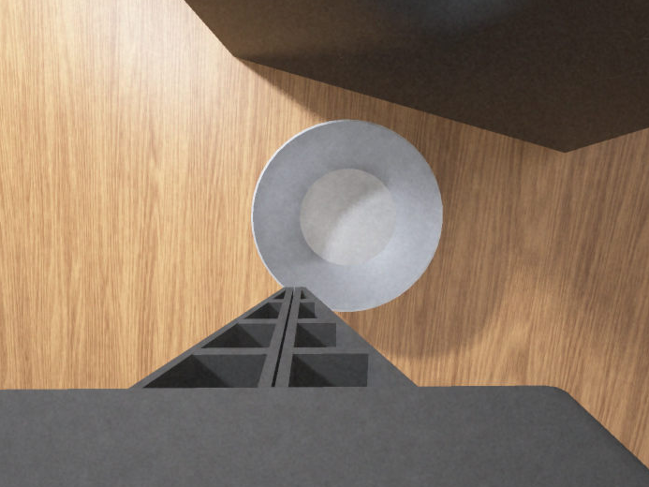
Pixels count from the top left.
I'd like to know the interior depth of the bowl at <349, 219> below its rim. 0.040 meters
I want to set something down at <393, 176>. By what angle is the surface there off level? 59 degrees
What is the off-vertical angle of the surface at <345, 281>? 30 degrees
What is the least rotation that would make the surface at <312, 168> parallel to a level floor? 59 degrees
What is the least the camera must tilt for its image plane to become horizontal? 10 degrees
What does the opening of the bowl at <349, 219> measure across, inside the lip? 0.107 meters
